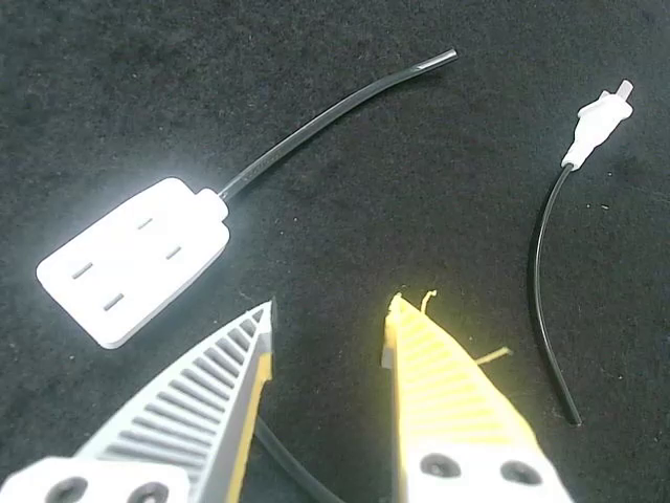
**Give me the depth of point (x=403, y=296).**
7.3 inches

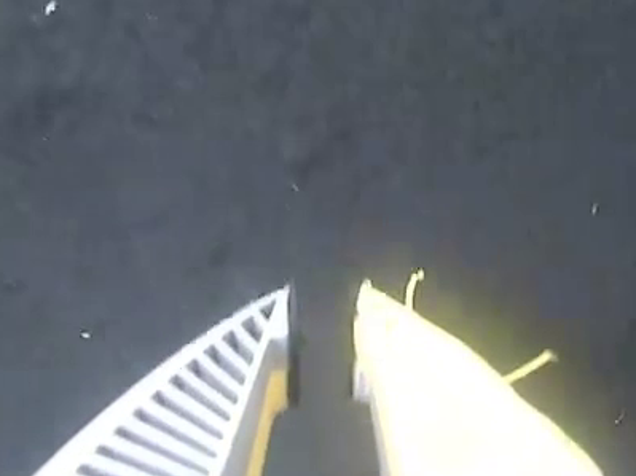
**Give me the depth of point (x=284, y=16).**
9.1 inches

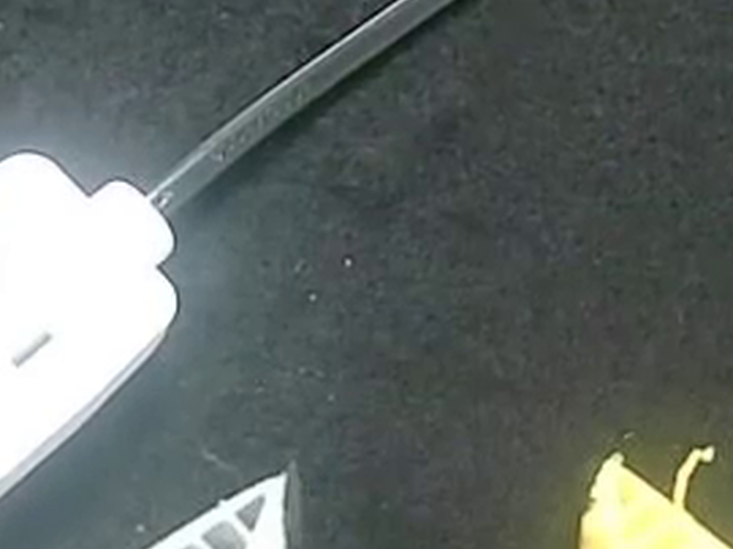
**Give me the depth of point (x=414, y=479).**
6.6 inches

